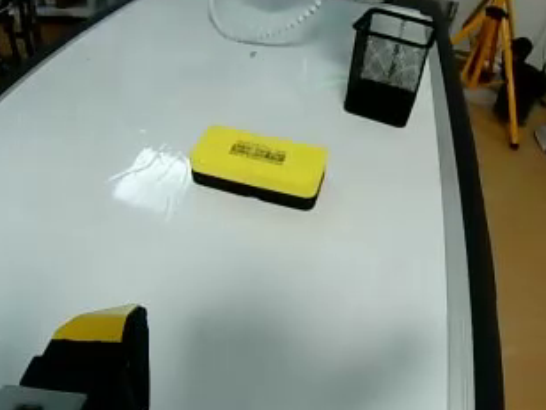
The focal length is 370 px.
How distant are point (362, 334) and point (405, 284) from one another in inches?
1.99

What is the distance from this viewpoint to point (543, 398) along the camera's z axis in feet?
2.622

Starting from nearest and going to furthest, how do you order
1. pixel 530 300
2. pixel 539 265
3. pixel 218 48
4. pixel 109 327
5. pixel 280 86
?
1. pixel 109 327
2. pixel 280 86
3. pixel 218 48
4. pixel 530 300
5. pixel 539 265

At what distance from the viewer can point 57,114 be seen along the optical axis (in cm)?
38.8

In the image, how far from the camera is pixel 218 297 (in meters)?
0.247

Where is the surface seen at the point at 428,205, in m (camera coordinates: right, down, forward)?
(0.131, 0.002, 0.299)

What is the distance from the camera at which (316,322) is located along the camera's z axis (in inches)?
9.22

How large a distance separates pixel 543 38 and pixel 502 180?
145.5 cm

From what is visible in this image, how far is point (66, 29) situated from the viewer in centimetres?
244.2

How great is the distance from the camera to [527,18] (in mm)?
1876

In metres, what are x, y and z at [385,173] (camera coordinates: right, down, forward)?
(0.101, -0.028, 0.326)

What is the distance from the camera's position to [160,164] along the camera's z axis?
1.093 ft

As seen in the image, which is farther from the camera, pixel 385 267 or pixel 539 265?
pixel 539 265

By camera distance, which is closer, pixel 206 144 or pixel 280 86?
pixel 206 144

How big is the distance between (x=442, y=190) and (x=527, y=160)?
5.366 feet

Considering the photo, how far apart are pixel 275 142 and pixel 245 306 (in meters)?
0.140

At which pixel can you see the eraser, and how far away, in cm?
(257,165), 29.4 cm

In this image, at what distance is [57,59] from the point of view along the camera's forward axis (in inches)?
18.97
